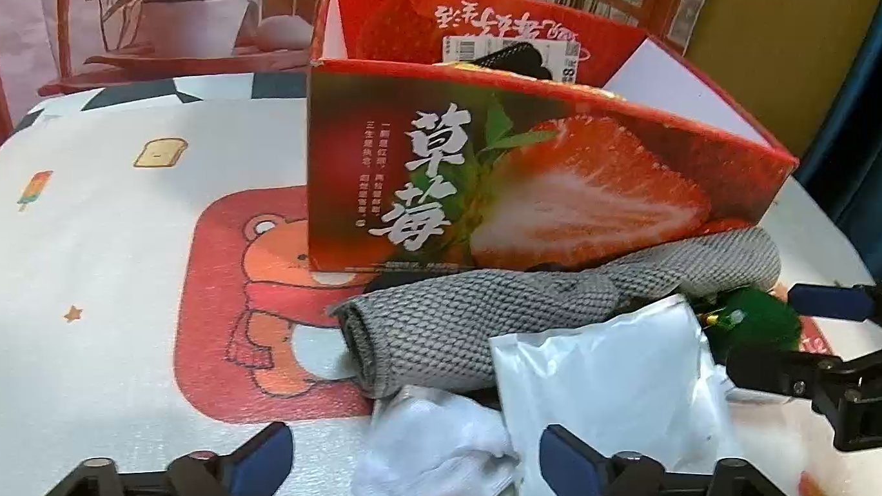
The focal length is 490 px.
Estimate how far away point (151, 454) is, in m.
0.182
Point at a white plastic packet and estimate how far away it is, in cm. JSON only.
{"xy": [610, 390], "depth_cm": 21.1}
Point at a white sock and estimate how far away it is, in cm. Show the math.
Location: (430, 462)
Opposite edges: (351, 482), (504, 427)
Size in pixels = sqrt((504 - 351)^2 + (482 - 427)^2) = 163 px
Actual size ≈ 6.4 cm
Distance = focal length * actual size / size in pixels = 490 * 6.4 / 163 = 19.2 cm
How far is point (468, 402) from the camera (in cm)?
19.5
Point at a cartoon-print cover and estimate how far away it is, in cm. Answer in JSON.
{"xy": [100, 282], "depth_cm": 23.6}
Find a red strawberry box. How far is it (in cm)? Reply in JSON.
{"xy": [526, 184], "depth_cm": 23.0}
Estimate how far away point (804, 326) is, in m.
0.311
